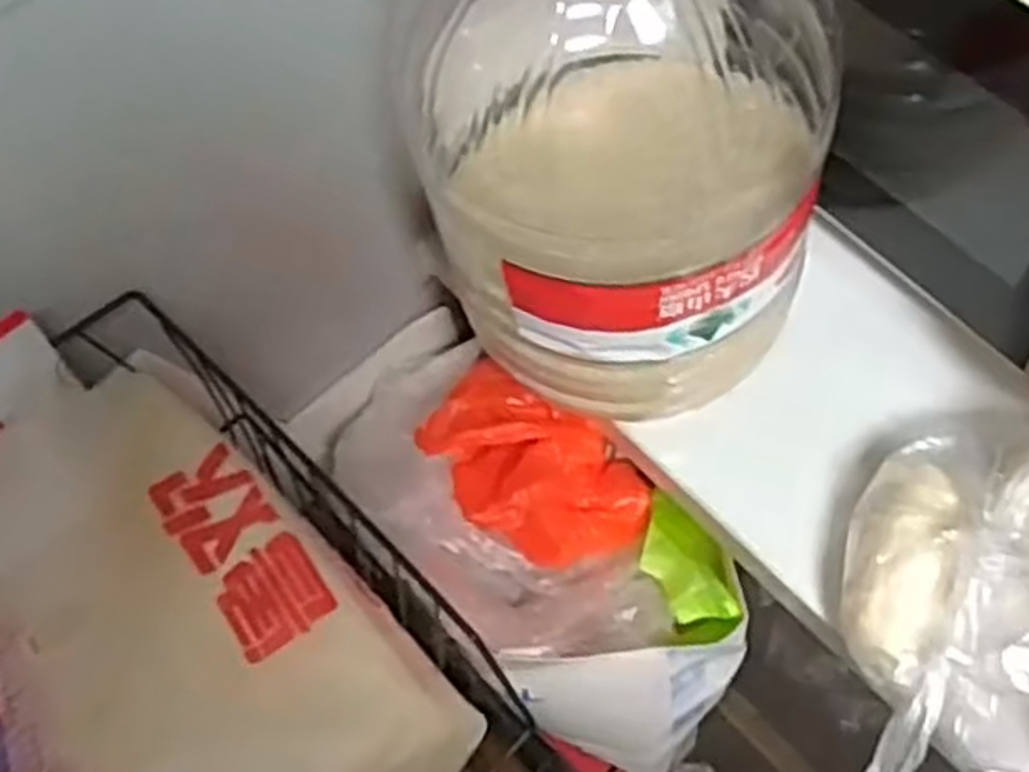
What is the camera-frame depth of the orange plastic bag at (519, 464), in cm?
73.1
